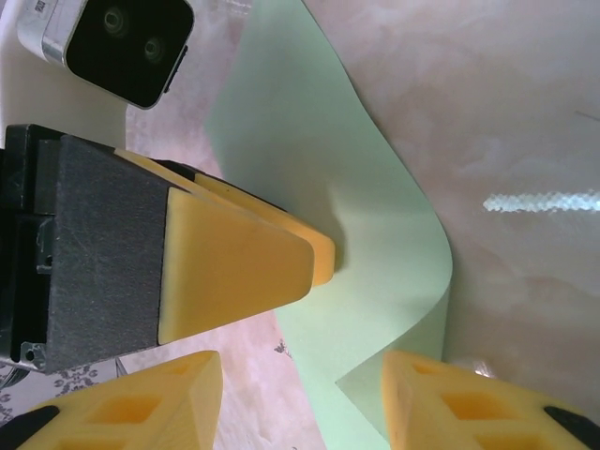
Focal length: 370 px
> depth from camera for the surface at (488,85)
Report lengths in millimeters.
around 86mm
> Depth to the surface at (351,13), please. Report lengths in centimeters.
around 12.0cm
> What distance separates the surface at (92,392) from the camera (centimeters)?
around 6.9cm
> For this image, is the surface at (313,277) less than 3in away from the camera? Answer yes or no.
no
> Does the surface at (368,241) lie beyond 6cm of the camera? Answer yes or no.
yes
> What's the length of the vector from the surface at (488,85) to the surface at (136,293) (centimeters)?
around 9.2cm
